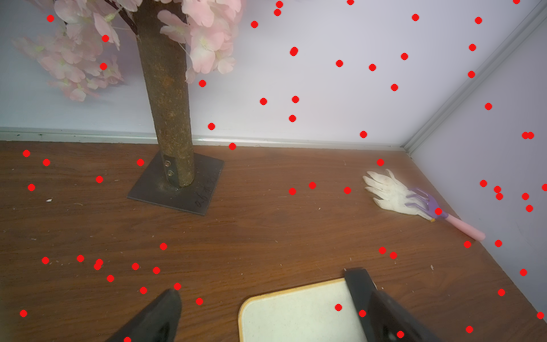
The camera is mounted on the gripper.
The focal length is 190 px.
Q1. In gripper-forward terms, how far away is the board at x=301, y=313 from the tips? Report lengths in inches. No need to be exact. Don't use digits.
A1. Five inches.

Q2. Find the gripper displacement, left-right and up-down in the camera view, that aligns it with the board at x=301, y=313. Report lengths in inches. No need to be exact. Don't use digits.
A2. Right two inches / down nine inches.

